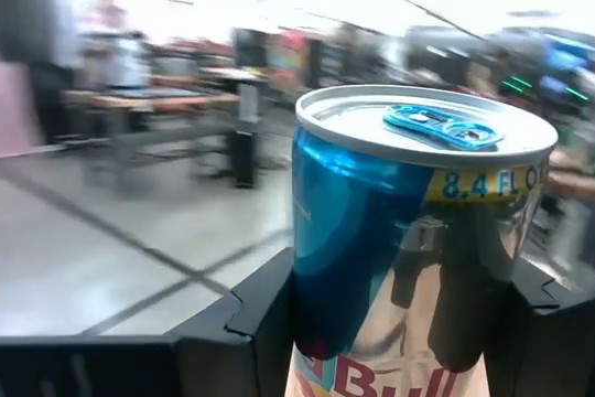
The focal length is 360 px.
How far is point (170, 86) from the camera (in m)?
3.393
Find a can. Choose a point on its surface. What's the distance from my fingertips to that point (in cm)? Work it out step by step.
Where the fingertips would meet: at (364, 263), depth ≈ 11.0 cm
Can: at (421, 159), depth ≈ 6.0 cm
Forward = object depth − fingertip depth = 6.0 − 11.0 = -5.0 cm
Right of the fingertips ≈ 0.5 cm
Down from the fingertips ≈ -2.6 cm
Straight-line distance = √(forward² + right² + down²) = √((-5.0)² + 0.5² + (-2.6)²) = 5.7 cm
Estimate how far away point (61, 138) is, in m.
3.767
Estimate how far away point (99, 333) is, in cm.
157.0
